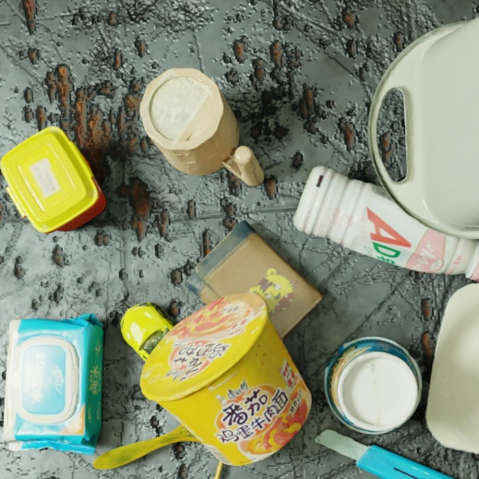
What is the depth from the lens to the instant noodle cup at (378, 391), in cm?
79.2
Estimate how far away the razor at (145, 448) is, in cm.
85.3
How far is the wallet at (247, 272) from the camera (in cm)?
84.9
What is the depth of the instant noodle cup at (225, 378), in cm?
78.7
